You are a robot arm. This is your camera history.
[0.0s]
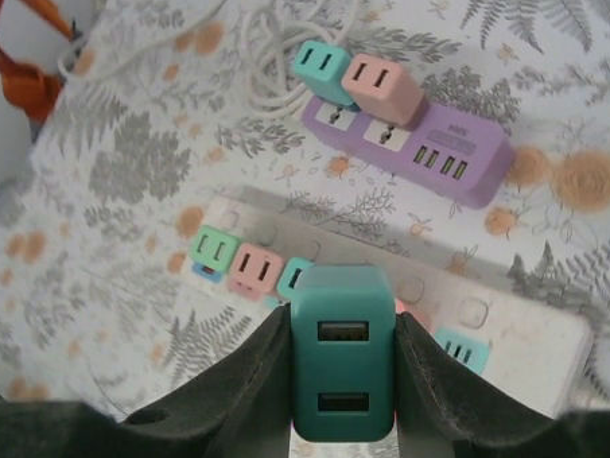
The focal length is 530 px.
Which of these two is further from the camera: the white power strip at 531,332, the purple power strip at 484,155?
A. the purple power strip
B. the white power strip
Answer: A
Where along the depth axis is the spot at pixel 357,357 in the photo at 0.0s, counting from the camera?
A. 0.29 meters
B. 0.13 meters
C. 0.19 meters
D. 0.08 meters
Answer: B
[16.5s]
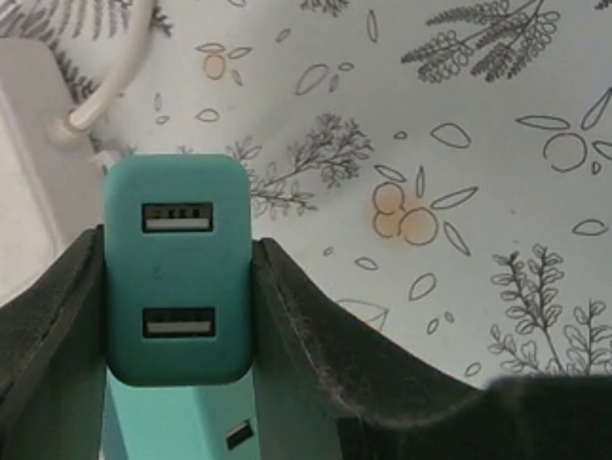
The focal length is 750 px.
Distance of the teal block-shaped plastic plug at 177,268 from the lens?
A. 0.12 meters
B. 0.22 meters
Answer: A
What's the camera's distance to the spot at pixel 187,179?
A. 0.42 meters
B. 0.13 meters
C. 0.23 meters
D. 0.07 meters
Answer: B
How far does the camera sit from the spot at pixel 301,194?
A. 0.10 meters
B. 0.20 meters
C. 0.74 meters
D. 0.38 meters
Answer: B
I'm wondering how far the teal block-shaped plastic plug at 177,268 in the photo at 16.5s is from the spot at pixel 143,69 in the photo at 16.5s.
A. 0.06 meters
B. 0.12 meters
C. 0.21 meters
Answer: B
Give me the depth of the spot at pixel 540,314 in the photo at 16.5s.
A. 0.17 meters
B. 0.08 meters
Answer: A
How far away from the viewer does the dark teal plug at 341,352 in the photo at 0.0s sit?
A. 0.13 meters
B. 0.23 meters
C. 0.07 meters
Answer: A
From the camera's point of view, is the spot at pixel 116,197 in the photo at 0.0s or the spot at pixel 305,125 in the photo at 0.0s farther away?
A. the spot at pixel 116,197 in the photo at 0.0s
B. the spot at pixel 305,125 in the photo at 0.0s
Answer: A
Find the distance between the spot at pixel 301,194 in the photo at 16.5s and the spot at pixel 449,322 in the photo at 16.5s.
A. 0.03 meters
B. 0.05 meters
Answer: B
